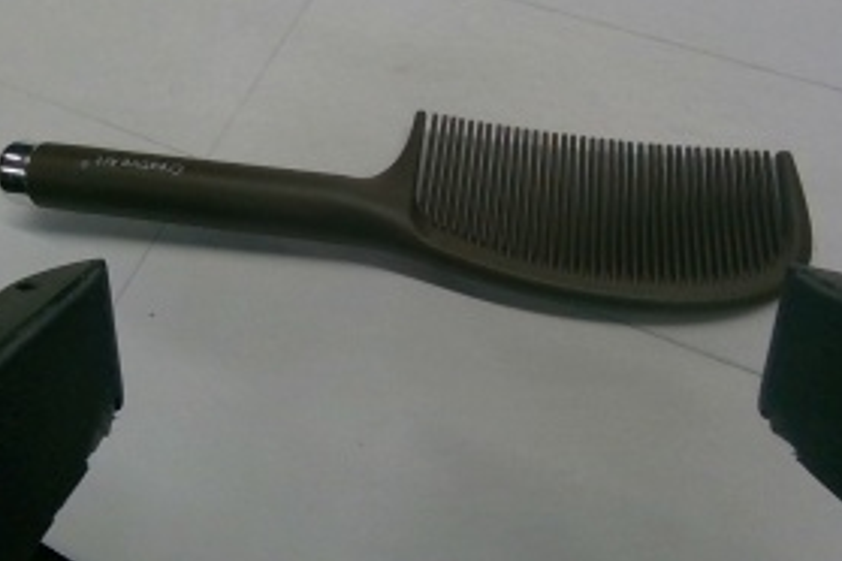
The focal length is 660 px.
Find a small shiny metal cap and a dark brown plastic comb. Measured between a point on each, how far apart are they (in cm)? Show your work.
Small shiny metal cap: at (16, 158), depth ≈ 18.2 cm
Dark brown plastic comb: at (620, 221), depth ≈ 17.6 cm
Difference in the image plane ≈ 16.7 cm
Depth difference = 18.2 - 17.6 = 0.6 cm
Straight-line distance = sqrt(difference in the image plane^2 + depth difference^2) = sqrt(16.7^2 + 0.6^2) = 16.7 cm
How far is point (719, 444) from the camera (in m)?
0.157
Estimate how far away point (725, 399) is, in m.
0.160
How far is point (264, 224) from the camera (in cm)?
17.9
